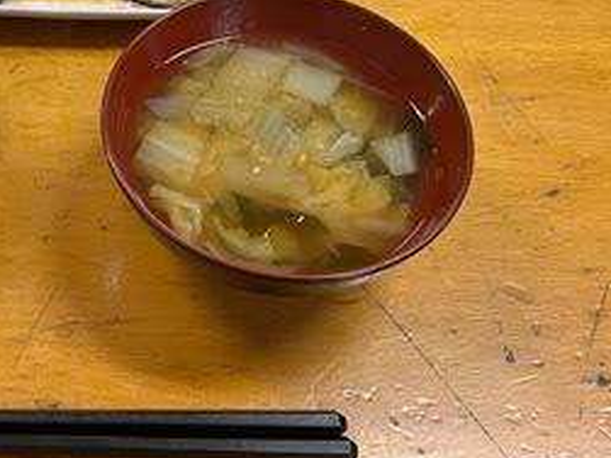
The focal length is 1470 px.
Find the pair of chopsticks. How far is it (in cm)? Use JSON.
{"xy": [37, 434], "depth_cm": 46.2}
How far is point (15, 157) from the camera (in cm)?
53.9
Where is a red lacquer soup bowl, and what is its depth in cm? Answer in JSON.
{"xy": [327, 40], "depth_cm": 51.7}
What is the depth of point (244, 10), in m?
0.518
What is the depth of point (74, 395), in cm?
47.6
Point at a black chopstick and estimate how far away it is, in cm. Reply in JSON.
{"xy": [42, 447], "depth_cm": 46.0}
